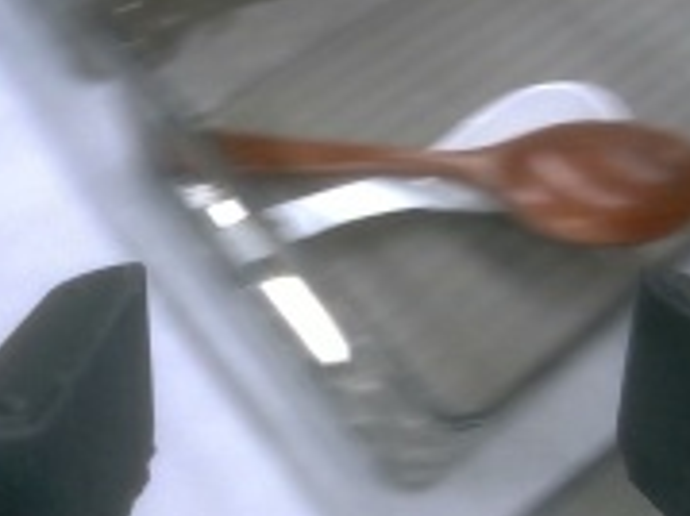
Point column 140, row 75 lies at a distance from the spoon at column 499, row 167 of about 135 millimetres.
The real-world distance between point column 375, row 256 and point column 410, row 290 is approximately 16 millimetres.
Point column 375, row 256 sits 277 millimetres from the camera.
For point column 13, row 313 versus point column 503, row 90, closer to the camera is point column 13, row 313.
